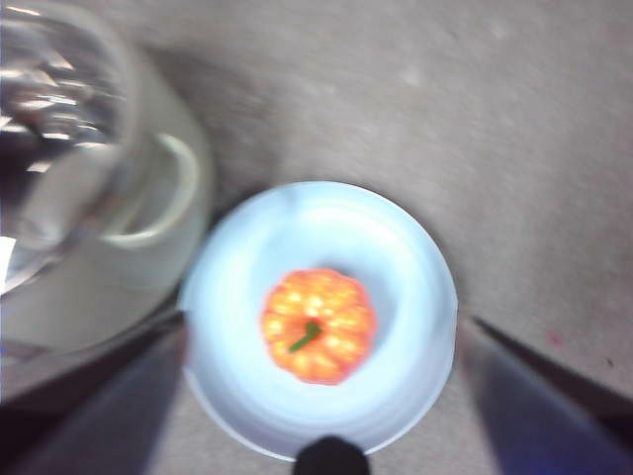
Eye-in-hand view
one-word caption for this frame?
Pumpkin
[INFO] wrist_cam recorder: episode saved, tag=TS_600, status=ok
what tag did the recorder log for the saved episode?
The logged tag is TS_600.
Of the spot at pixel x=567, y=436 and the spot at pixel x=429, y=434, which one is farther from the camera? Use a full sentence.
Of the spot at pixel x=429, y=434 and the spot at pixel x=567, y=436, the one sitting further away is the spot at pixel x=429, y=434.
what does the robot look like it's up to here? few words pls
picking or placing a toy from a dish
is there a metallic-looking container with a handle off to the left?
Yes, a shiny container with a handle is at the left.
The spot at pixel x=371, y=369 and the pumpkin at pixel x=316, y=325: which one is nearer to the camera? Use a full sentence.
For the spot at pixel x=371, y=369 versus the pumpkin at pixel x=316, y=325, closer to the camera is the pumpkin at pixel x=316, y=325.
